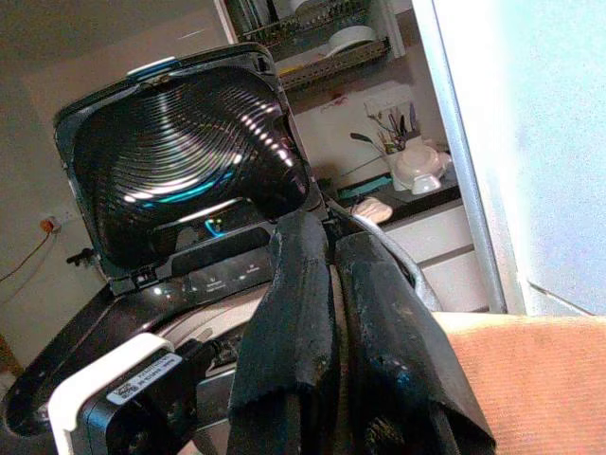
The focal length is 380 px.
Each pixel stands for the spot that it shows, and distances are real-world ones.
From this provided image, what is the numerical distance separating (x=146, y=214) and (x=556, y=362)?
0.751m

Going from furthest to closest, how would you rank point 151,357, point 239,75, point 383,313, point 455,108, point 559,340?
point 239,75 → point 455,108 → point 151,357 → point 559,340 → point 383,313

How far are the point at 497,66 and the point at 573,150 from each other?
90 millimetres

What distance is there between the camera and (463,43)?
31.5cm

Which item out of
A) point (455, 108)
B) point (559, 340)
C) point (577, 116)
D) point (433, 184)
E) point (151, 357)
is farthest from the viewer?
point (433, 184)

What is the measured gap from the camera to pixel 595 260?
0.256m

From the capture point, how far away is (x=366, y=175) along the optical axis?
1309mm

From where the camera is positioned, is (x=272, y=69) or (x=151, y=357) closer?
(x=151, y=357)

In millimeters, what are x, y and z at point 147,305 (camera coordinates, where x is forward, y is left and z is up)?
(825, 329, -182)

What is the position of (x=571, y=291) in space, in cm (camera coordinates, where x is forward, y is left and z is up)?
(29.2, -21.1, -5.4)

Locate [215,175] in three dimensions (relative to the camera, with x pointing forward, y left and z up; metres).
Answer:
(0.730, 0.160, 0.088)

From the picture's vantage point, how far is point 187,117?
2.336 feet

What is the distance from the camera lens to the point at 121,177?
736 mm

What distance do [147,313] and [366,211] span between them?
0.604 metres

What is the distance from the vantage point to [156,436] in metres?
0.158

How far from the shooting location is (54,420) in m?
0.136

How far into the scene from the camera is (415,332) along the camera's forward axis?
60 mm

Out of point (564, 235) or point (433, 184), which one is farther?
point (433, 184)

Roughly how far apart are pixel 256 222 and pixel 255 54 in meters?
0.318

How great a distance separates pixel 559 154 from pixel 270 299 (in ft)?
0.884

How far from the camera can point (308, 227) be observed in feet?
0.294

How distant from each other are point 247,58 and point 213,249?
37.7cm

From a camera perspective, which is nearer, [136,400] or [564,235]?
[136,400]
